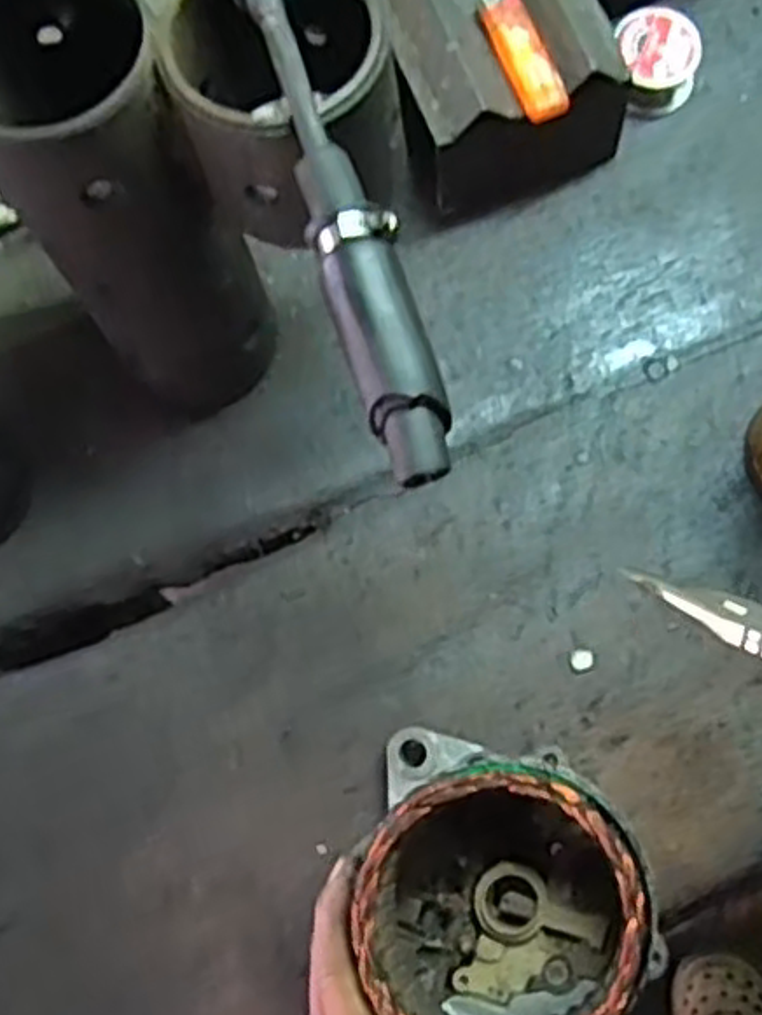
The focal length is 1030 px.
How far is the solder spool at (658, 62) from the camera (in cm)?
65.1
